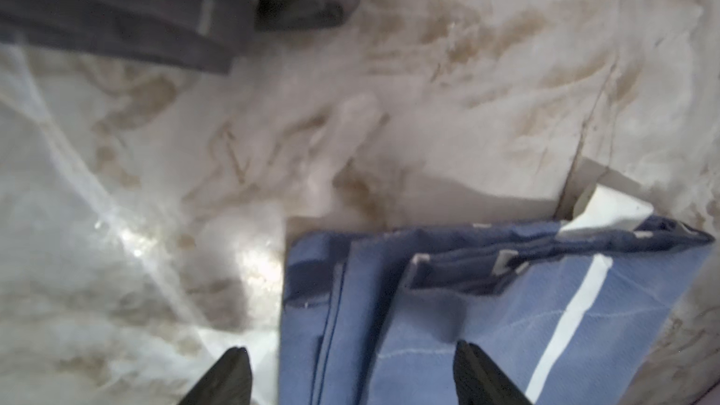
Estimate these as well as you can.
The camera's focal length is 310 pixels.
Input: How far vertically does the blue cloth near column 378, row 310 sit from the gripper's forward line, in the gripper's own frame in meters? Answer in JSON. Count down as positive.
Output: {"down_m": -0.004}
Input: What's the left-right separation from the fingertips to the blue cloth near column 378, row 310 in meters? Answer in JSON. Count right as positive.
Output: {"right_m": 0.008}
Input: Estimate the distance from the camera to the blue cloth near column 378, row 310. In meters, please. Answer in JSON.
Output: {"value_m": 0.105}
